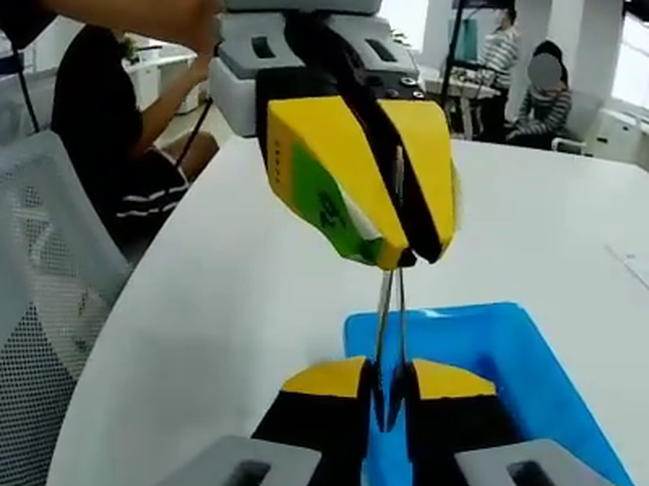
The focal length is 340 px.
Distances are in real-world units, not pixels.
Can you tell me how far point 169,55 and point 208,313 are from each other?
477.9 centimetres

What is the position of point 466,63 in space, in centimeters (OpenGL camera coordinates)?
(75.2, 98.6, -157.7)

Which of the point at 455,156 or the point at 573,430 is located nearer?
the point at 573,430

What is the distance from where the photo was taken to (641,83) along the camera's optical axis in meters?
3.037

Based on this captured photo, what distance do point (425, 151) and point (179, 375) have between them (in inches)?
8.65

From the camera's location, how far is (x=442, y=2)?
335.3cm

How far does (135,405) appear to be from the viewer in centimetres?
18.7

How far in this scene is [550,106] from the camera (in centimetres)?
169.0

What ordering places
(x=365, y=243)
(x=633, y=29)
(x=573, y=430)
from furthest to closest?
1. (x=633, y=29)
2. (x=573, y=430)
3. (x=365, y=243)

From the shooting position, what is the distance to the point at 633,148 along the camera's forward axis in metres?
1.963

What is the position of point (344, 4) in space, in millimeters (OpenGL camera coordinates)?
(5, 111, -132)

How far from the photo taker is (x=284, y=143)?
0.082 metres

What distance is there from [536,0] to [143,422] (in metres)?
5.287

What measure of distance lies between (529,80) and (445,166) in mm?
2363

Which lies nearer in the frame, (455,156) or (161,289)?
(161,289)

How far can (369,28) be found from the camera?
132 millimetres

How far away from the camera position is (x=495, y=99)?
2046mm
